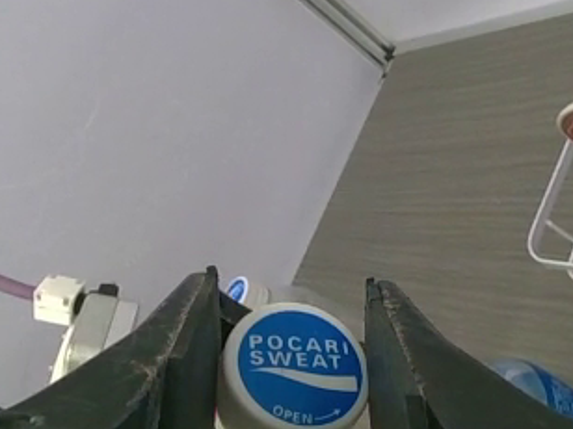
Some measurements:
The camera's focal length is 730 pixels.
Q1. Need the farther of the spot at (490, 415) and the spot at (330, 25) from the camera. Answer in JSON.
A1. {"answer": "spot at (330, 25)"}

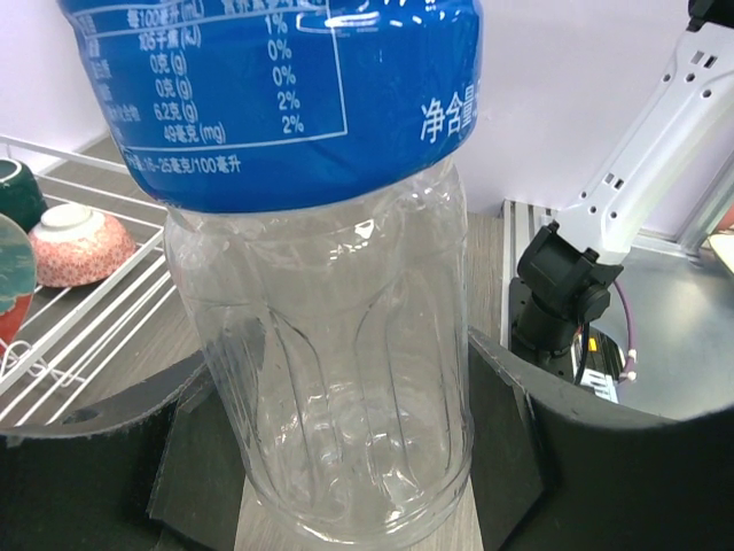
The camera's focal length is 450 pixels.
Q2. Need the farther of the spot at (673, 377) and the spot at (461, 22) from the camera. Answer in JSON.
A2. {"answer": "spot at (673, 377)"}

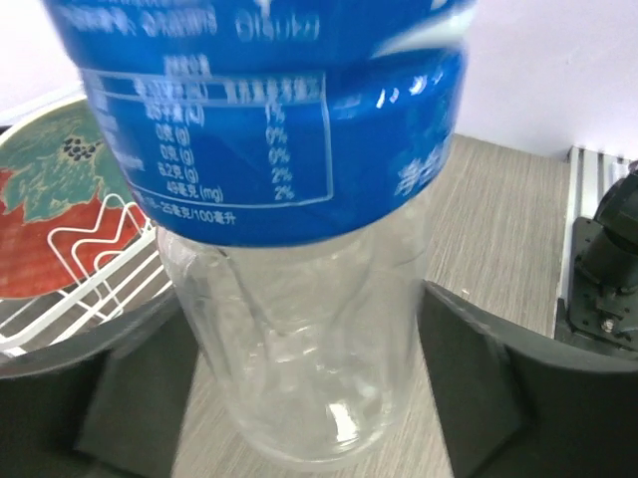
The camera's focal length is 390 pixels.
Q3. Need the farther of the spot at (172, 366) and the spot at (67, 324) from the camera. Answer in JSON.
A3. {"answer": "spot at (67, 324)"}

